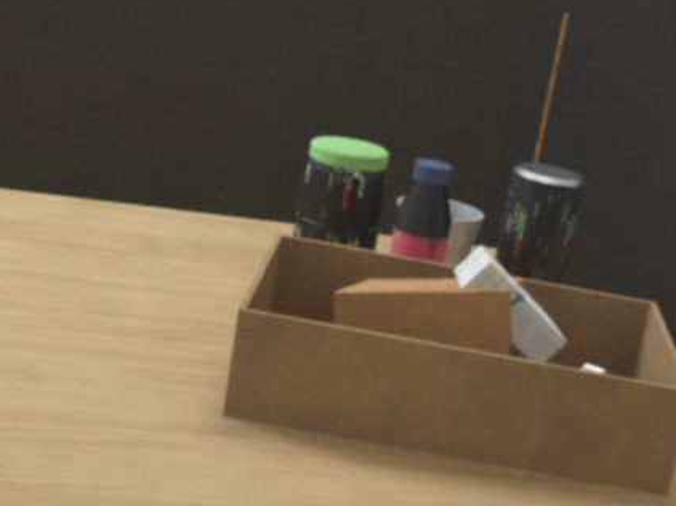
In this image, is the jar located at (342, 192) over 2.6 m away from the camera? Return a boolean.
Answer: False
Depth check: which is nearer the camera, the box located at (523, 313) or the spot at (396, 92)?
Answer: box located at (523, 313)
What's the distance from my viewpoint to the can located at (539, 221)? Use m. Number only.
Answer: 1.29
